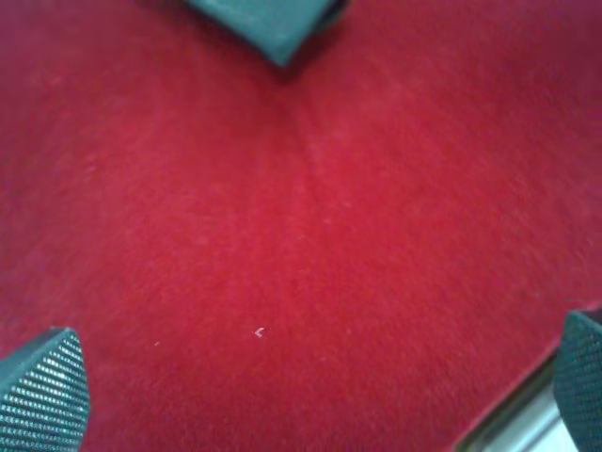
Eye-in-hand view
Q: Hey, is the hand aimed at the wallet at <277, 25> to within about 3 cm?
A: No
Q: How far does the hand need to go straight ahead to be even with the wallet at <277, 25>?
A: Approx. 30.9 cm
